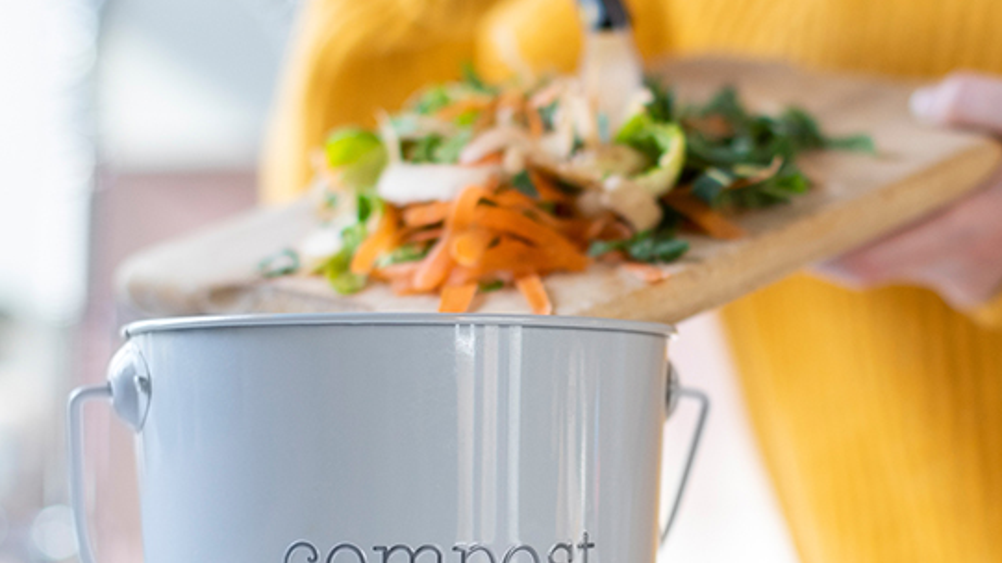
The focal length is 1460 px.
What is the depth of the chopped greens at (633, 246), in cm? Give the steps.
Endpoints: (587, 250), (689, 244)
Actual size ≈ 3.7 cm
Apparent size = sqrt((689 - 587)^2 + (250 - 244)^2) = 102 px
Depth = focal length * actual size / apparent size = 1460 * 3.7 / 102 = 53.0 cm
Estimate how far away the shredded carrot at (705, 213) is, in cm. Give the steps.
Endpoints: (668, 192), (734, 238)
Actual size ≈ 3.1 cm
Apparent size = sqrt((734 - 668)^2 + (238 - 192)^2) = 80 px
Depth = focal length * actual size / apparent size = 1460 * 3.1 / 80 = 56.6 cm
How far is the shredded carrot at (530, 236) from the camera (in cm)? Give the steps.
Endpoints: (473, 214), (588, 263)
Actual size ≈ 4.4 cm
Apparent size = sqrt((588 - 473)^2 + (263 - 214)^2) = 125 px
Depth = focal length * actual size / apparent size = 1460 * 4.4 / 125 = 51.4 cm
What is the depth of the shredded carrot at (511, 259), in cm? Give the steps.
Endpoints: (474, 266), (559, 267)
Actual size ≈ 3.0 cm
Apparent size = sqrt((559 - 474)^2 + (267 - 266)^2) = 85 px
Depth = focal length * actual size / apparent size = 1460 * 3.0 / 85 = 51.5 cm
